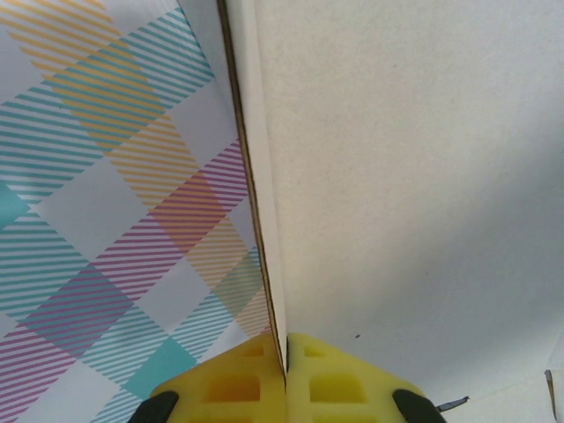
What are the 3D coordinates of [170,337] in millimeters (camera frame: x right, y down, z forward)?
(-159, 184, 509)

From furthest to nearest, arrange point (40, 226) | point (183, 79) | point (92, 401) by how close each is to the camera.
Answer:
point (92, 401) > point (183, 79) > point (40, 226)

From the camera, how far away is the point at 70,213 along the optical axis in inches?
14.40

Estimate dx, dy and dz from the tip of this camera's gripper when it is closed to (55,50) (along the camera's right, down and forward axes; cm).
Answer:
(-20.8, -18.5, 22.5)

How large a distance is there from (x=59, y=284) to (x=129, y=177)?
5.47 inches

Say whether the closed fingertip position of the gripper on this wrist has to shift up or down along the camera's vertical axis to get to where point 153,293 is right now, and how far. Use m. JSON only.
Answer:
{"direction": "down", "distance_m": 0.075}

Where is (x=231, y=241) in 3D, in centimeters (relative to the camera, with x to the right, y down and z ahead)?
(-7.3, 4.4, 54.1)

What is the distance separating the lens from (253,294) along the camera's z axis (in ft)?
2.021

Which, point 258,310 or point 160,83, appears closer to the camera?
point 160,83

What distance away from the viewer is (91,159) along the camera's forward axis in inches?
14.39

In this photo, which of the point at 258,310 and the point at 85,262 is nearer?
the point at 85,262

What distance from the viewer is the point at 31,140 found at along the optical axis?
1.063ft

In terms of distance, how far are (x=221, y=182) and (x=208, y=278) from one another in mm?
150

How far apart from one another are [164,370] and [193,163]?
0.315 metres

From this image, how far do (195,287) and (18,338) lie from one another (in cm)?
21.7

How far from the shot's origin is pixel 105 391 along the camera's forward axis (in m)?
0.454

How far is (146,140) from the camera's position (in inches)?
15.84

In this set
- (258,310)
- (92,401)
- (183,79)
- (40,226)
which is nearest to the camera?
(40,226)

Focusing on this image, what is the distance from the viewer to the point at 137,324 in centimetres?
46.2

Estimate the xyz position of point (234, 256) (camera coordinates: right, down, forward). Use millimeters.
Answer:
(-69, 69, 556)

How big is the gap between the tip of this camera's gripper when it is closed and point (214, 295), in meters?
0.477

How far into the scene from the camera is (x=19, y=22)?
0.971ft

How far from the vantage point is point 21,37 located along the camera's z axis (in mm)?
299

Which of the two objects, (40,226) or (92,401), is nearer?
(40,226)

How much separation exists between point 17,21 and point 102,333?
343mm

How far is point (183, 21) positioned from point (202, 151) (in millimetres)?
152
